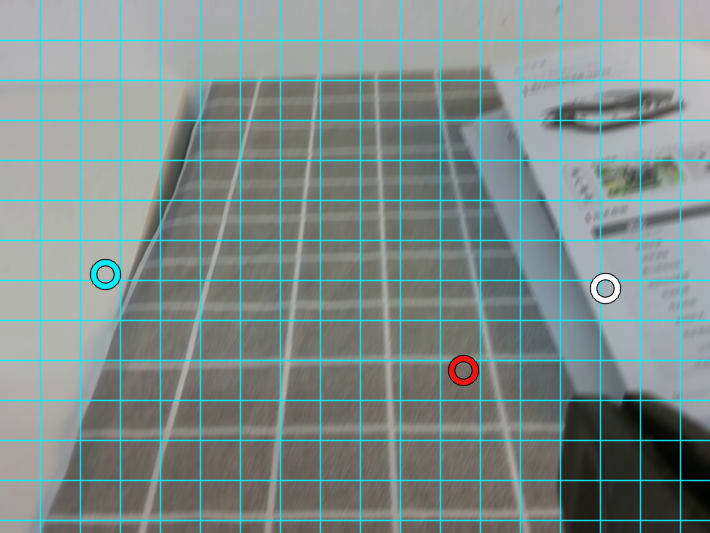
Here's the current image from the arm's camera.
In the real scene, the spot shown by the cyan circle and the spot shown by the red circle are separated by 20.3 cm, point to point.
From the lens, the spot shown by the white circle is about 31.2 cm away.
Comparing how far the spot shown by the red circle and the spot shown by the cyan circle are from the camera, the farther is the spot shown by the cyan circle.
